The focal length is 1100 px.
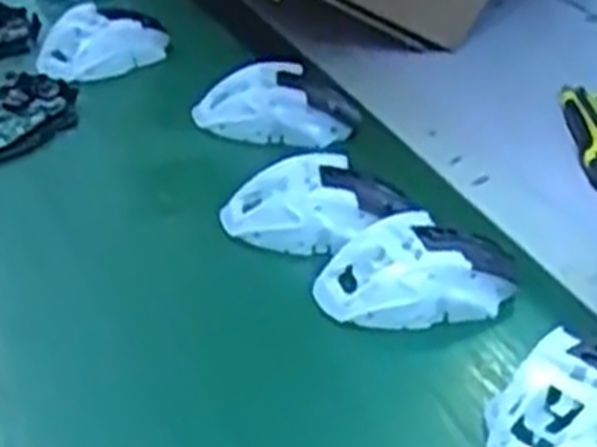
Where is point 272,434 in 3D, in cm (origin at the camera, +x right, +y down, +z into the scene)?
(-1.7, 14.1, 73.4)

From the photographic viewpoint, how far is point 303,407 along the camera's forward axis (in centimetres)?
72.5

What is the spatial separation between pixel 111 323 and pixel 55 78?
0.200 metres

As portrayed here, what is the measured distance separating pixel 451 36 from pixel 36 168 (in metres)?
0.404

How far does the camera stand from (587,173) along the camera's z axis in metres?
0.737

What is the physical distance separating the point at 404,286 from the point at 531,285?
7.9 cm

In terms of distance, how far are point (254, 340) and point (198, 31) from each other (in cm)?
37.7

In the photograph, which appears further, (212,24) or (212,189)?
(212,24)

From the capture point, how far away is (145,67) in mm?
846

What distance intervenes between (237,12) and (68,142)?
31.9 centimetres

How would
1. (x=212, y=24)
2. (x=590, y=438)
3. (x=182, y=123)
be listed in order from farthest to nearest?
(x=212, y=24)
(x=182, y=123)
(x=590, y=438)

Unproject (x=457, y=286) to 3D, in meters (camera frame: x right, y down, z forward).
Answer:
(0.086, 0.034, 0.595)

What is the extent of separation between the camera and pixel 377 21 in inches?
34.30

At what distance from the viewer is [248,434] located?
2.432 ft

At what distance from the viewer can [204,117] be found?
0.766 metres

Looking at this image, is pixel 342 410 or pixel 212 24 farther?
pixel 212 24

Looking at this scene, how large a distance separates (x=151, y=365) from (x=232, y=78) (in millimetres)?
209

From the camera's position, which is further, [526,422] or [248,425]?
[248,425]

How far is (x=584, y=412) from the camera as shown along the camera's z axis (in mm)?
502

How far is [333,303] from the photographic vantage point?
59.6cm

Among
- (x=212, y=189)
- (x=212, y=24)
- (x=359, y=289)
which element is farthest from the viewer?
(x=212, y=24)

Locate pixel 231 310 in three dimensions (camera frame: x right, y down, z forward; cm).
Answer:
(-4.3, 5.6, 70.3)

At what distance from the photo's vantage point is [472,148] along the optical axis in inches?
30.69
